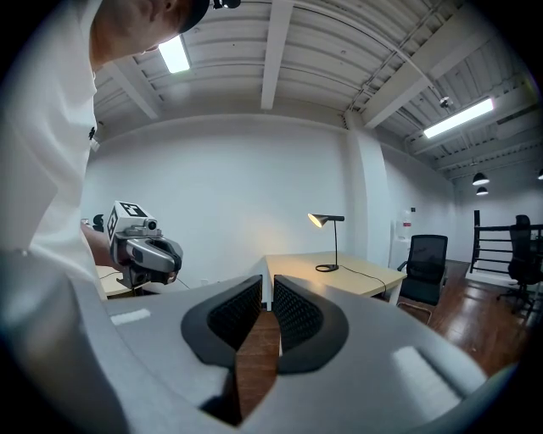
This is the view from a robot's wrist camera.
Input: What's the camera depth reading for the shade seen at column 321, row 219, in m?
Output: Approximately 0.93 metres
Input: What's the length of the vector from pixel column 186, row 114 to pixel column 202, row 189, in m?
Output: Approximately 1.16 metres
